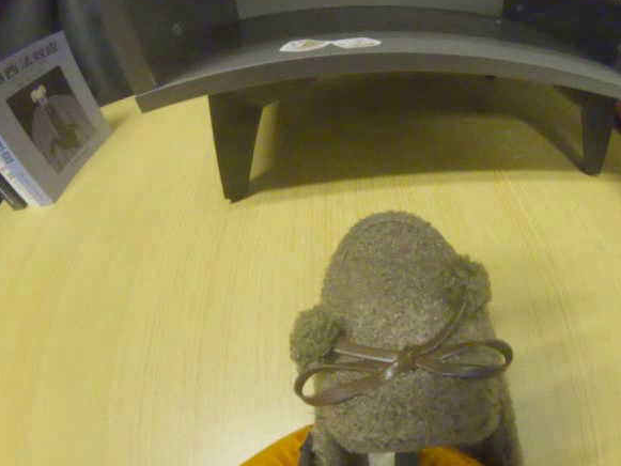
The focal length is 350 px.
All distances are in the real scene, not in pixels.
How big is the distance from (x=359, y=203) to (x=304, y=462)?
0.672 feet

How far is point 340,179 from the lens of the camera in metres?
0.28

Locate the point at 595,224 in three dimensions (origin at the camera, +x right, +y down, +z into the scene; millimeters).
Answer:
(234, -22, 224)

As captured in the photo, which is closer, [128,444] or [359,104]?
[128,444]

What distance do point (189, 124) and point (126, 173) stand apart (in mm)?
107

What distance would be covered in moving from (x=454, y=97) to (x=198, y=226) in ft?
1.09

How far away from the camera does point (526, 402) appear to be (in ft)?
0.47

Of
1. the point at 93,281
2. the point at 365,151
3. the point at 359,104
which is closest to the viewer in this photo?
the point at 93,281

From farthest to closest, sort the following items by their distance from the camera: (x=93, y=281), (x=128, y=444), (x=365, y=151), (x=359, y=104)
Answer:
(x=359, y=104), (x=365, y=151), (x=93, y=281), (x=128, y=444)

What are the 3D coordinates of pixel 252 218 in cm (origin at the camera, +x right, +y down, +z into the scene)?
(-4.4, -1.4, 26.5)

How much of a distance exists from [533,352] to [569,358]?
26 mm

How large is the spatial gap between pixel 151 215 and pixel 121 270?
0.06 m

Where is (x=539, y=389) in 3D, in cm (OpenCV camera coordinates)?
(12.9, 9.7, 14.8)

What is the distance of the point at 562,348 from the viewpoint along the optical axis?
0.16 metres

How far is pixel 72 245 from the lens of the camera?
29.3 cm

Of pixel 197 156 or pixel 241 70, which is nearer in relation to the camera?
pixel 241 70

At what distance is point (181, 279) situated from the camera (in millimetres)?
237

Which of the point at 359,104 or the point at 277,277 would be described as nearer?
the point at 277,277

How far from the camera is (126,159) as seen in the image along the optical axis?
1.259 ft

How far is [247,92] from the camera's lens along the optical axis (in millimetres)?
227

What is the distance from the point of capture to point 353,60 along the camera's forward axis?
17.5 centimetres

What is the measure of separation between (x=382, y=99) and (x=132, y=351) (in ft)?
1.21

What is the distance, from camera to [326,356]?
11.6 centimetres
